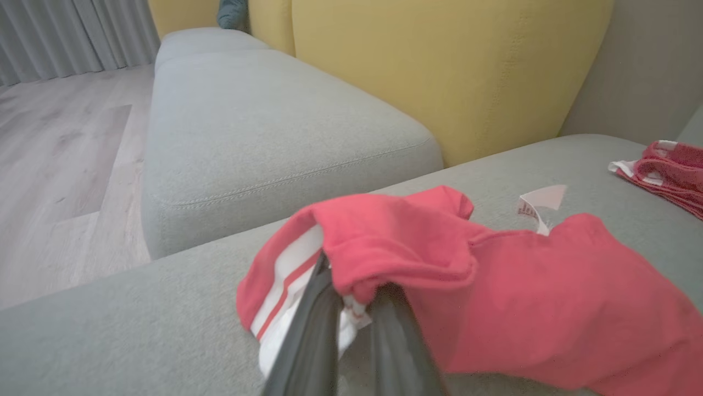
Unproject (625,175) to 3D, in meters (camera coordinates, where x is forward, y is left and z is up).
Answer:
(0.340, -0.363, 0.046)

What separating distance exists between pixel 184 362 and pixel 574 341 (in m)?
0.22

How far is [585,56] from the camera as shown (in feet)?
1.69

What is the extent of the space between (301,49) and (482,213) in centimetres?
120.5

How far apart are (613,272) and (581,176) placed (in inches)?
10.00

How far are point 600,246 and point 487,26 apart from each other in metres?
0.44

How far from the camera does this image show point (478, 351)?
0.13 m

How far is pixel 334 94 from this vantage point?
66.0 centimetres

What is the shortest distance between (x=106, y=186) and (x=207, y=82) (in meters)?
0.64

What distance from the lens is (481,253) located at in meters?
0.15

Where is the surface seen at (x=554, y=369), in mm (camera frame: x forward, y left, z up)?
(133, -104, -82)

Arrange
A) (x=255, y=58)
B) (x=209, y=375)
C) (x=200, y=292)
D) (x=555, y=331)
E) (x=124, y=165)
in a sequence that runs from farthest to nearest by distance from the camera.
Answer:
(x=124, y=165) → (x=255, y=58) → (x=200, y=292) → (x=209, y=375) → (x=555, y=331)

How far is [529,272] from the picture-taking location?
14.8 centimetres

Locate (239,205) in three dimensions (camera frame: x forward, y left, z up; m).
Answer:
(0.392, 0.164, 0.007)

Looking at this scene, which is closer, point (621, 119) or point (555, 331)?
point (555, 331)

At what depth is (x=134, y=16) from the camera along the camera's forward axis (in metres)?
2.40

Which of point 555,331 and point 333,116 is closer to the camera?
point 555,331

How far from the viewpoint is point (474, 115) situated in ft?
1.75

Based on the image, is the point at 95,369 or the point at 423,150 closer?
the point at 95,369

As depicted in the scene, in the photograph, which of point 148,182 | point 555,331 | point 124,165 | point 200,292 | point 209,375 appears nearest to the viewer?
point 555,331

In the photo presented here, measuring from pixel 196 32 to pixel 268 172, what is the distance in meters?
1.90

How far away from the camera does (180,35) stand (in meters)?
1.63

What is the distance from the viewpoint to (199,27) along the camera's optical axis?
6.443 feet
